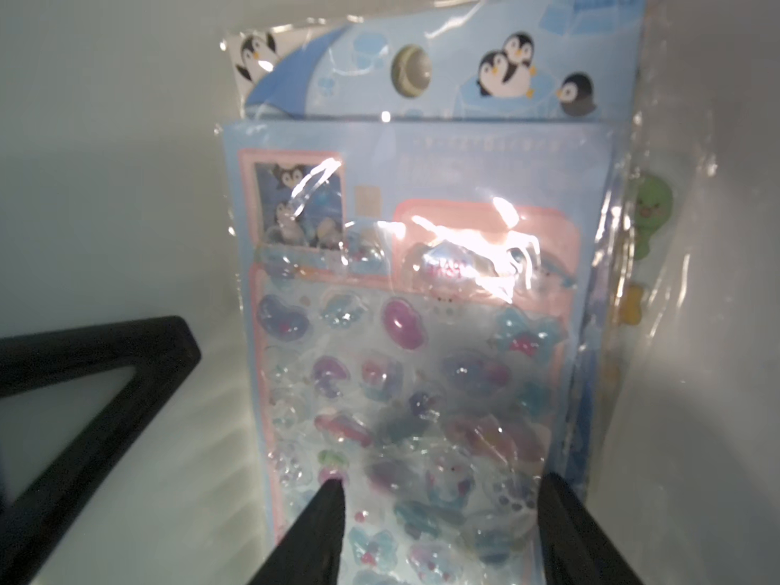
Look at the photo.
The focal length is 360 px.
Find the depth of the top sheet at (417, 358). I need it in cm. No need to be exact.
=> Approximately 10 centimetres
Sideways and up-down adjustment to point the claw at the top sheet at (417, 358), in cm? No need to be exact.
=> 1 centimetre left, 3 centimetres up
Suppose you drive the end effector forward by 1 centimetre. Would you still come up short of the penguin sheet at (470, 59)? Write 1 for yes and 0 for no.
=> 1
